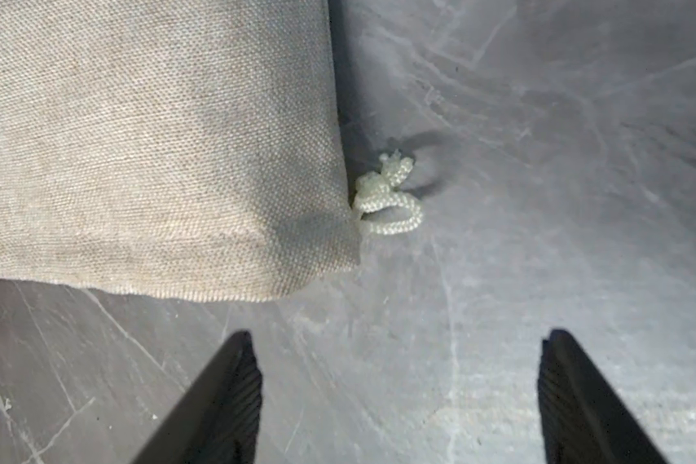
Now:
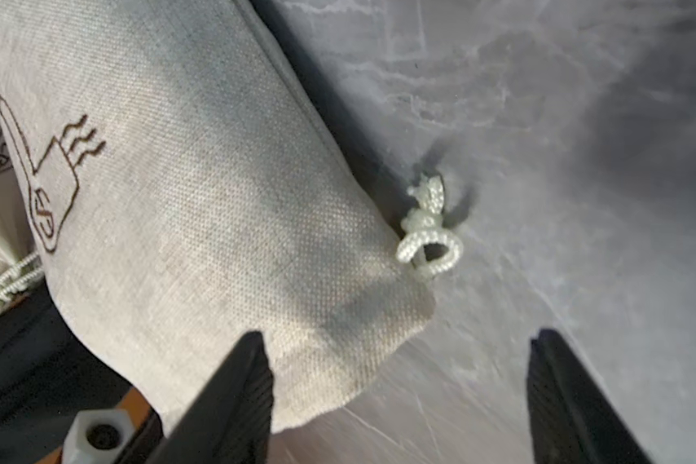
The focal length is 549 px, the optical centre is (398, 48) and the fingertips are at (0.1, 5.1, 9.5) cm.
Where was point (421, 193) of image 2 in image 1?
[389, 164]
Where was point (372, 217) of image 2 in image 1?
[341, 160]
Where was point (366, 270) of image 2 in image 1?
[324, 201]
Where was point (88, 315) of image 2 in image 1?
out of view
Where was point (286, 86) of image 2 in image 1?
[322, 11]
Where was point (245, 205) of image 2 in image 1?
[254, 90]
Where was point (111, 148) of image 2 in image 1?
out of view
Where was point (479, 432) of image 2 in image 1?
[284, 377]
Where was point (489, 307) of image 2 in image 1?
[382, 277]
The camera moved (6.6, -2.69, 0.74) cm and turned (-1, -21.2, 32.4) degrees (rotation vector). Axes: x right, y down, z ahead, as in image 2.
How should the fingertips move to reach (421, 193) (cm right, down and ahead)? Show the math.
Match in image 1: (389, 164)
Lens distortion: small
With the camera's turn undone = (389, 164) rotated by (1, 21.2, -32.4) degrees = (658, 90)
Parallax in x = 658 − 421 = 237 px
Pixels from centre = 658 − 398 = 260 px
Depth = (focal length × move right − pixels from centre × move ahead) / parallax = (549 × 6.6 − 260 × 0.74) / 237 = (3623.4 − 192.4) / 237 = 3431 / 237 = 14.5 cm
Right of the camera ≈ 0.6 cm
Down from the camera ≈ 3.6 cm
From the fingertips = (right, down, depth) − fingertips = (0.6, 3.6, 14.5) − (0.1, 5.1, 9.5) = (0.5, -1.5, 5.0) cm
Between the fingers? no
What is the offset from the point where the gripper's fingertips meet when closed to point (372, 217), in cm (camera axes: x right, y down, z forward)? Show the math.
Match in image 1: (341, 160)
Lens distortion: small
With the camera's turn undone = (341, 160) rotated by (1, 21.2, -32.4) degrees = (608, 111)
Parallax in x = 608 − 372 = 236 px
Pixels from centre = 608 − 398 = 210 px
Depth = (focal length × move right − pixels from centre × move ahead) / parallax = (549 × 6.6 − 210 × 0.74) / 236 = (3623.4 − 155.4) / 236 = 3468 / 236 = 14.7 cm
Right of the camera ≈ -0.7 cm
Down from the camera ≈ 4.2 cm
From the fingertips = (right, down, depth) − fingertips = (-0.7, 4.2, 14.7) − (0.1, 5.1, 9.5) = (-0.8, -0.9, 5.2) cm
Between the fingers? no
